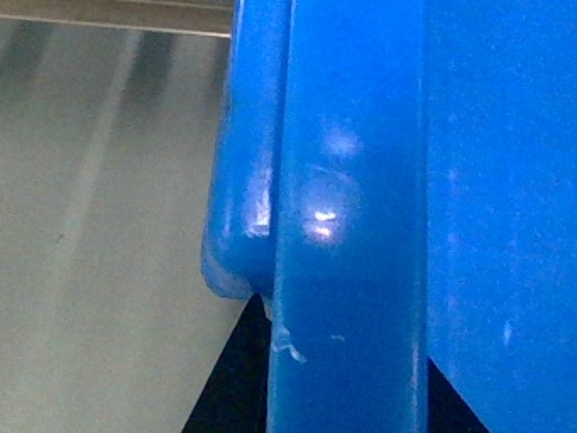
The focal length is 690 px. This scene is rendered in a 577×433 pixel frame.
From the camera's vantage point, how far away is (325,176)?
0.225ft

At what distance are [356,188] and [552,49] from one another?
7.95 inches

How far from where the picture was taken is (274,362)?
6.6 cm

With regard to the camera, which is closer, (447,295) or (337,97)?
(337,97)

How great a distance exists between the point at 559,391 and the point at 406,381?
0.175m

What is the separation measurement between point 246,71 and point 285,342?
0.094 feet

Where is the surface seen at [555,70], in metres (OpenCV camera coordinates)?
(0.093, -0.052, 0.241)

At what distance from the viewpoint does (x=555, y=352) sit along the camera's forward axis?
224 millimetres

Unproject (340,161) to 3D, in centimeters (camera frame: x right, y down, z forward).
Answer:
(0.5, -0.6, 6.9)

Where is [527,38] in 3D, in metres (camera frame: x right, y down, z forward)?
(0.084, -0.064, 0.243)

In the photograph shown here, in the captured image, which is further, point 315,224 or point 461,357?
point 461,357

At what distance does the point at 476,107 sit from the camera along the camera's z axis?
0.238m

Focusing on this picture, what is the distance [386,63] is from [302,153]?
0.013 m

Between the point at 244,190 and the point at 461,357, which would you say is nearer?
the point at 244,190

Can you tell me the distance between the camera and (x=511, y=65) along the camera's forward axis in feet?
0.790

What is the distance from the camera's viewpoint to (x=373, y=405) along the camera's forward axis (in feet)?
0.218

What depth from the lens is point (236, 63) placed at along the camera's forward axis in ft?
0.239

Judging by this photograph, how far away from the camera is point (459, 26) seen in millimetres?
243

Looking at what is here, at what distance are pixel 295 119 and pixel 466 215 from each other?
6.77 inches

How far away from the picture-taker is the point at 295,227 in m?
0.068
